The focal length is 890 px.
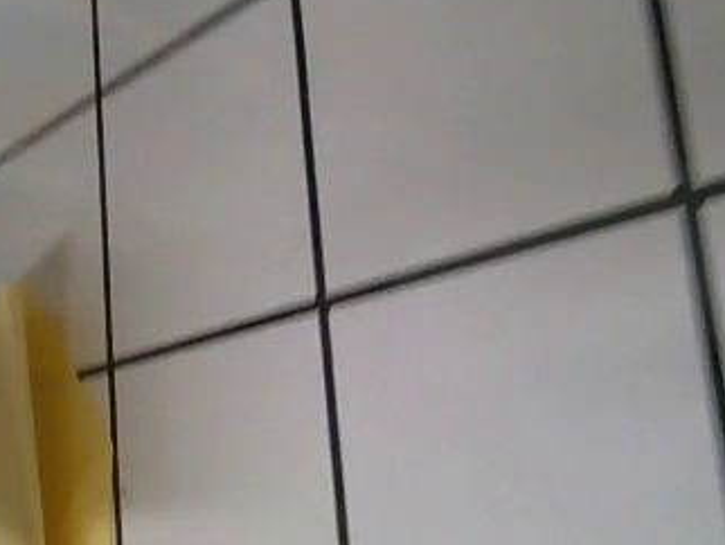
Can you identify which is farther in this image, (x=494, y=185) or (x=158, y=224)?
(x=158, y=224)

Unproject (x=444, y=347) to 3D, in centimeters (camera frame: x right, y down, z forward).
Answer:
(2.0, 1.8, 21.3)

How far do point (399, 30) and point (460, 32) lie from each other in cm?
2.0

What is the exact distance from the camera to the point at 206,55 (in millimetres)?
288

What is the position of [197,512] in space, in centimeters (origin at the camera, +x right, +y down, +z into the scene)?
(-5.0, 7.3, 26.4)

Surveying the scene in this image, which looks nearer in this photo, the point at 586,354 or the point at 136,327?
the point at 586,354

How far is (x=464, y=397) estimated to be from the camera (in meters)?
0.208

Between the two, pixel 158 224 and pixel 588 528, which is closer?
pixel 588 528

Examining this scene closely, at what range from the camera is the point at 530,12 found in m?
0.212

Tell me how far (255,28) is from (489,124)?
0.094 meters

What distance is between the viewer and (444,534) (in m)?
0.206

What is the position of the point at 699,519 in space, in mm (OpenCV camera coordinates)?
(65, 48, 170)

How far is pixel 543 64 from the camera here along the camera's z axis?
8.16 inches

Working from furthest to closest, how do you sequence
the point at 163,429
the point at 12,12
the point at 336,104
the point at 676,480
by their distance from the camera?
the point at 12,12 > the point at 163,429 > the point at 336,104 > the point at 676,480

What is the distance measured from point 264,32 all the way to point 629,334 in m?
0.147

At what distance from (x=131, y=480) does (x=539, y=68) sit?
0.181m

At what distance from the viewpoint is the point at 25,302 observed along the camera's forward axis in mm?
344

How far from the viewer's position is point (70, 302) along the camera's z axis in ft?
1.057

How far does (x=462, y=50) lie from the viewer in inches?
8.76

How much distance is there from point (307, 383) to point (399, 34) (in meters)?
0.095

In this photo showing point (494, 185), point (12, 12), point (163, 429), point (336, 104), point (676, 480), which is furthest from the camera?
point (12, 12)

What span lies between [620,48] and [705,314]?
0.198ft

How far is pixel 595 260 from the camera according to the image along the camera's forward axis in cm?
19.2
